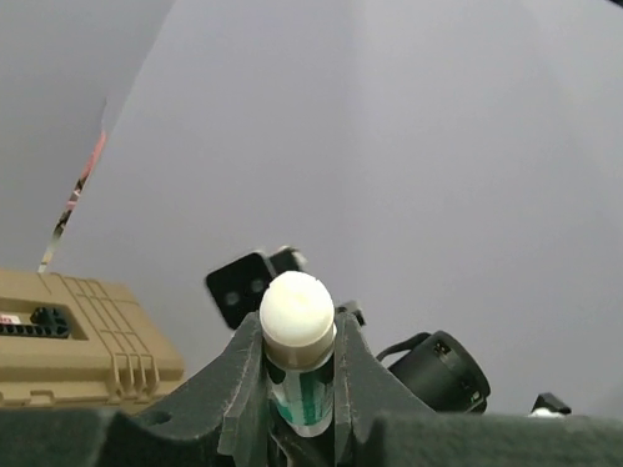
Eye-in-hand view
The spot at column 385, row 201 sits seventy-nine centimetres from the camera.
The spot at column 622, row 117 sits seventy centimetres from the camera.
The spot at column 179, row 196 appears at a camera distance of eighty-seven centimetres.
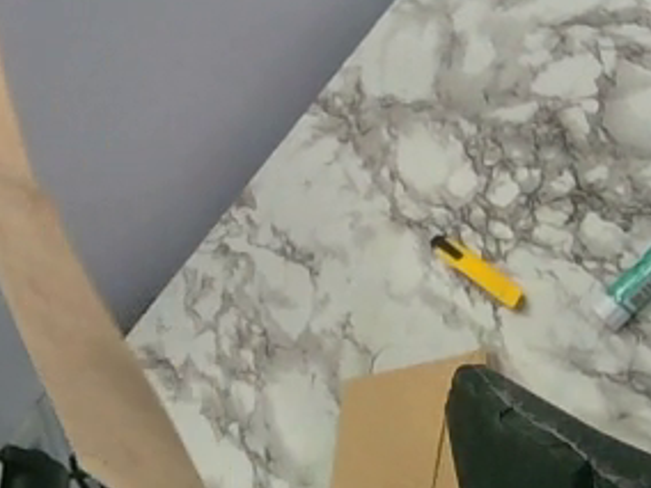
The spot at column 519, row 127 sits sixty-eight centimetres from the camera.
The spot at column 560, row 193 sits sixty-two centimetres from the camera.
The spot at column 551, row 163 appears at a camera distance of sixty-four centimetres.
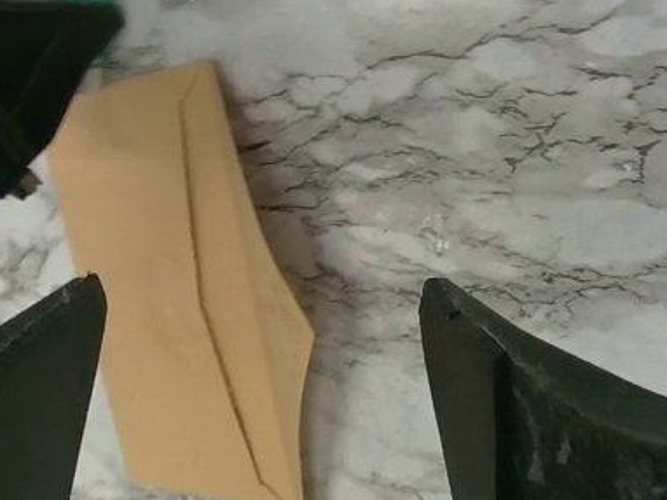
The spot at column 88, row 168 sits thirty-three centimetres from the camera.
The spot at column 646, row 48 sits twenty-two centimetres from the camera.
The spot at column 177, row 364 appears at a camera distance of thirty-five centimetres.
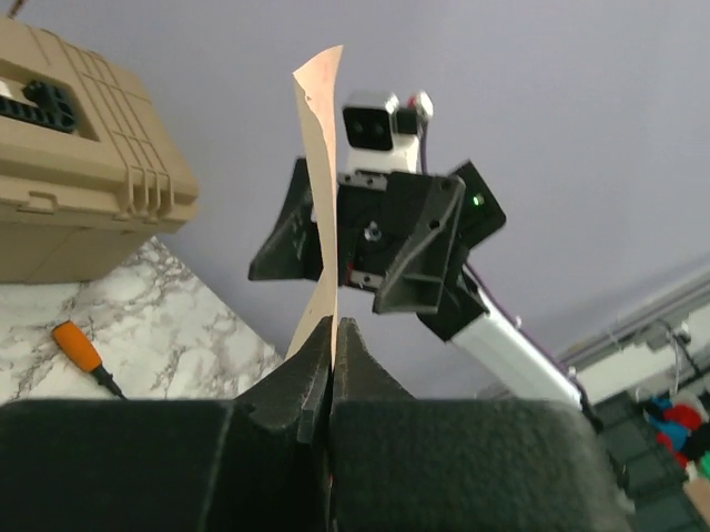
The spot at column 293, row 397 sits eight centimetres from the camera.
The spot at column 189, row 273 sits seventy-eight centimetres from the camera.
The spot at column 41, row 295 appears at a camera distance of fifty-three centimetres.
